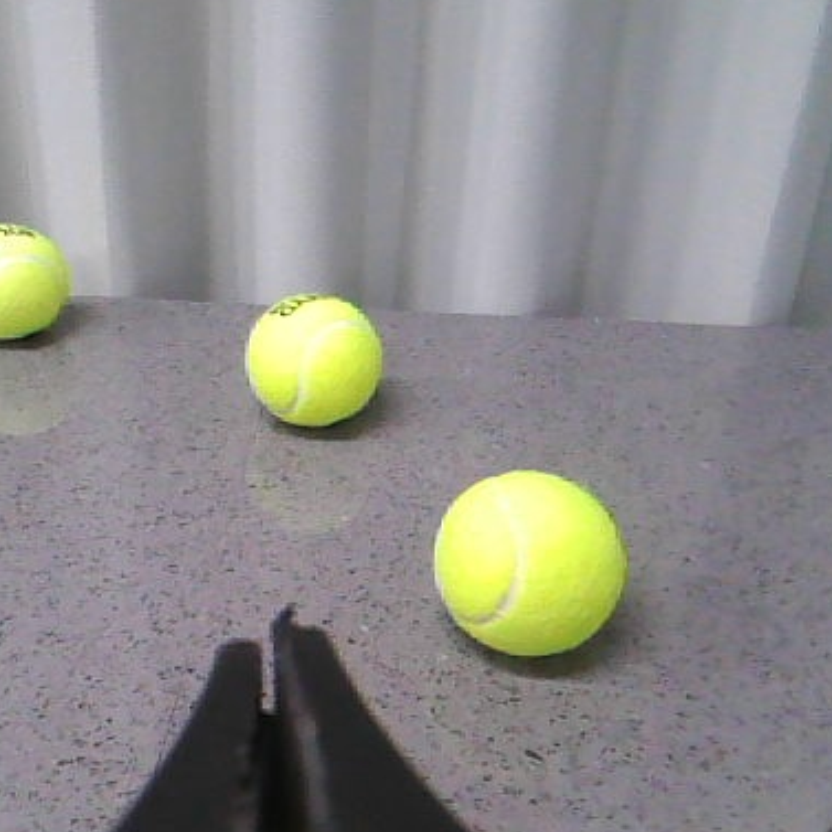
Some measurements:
The ball at 528,559 is roughly 67 mm across.
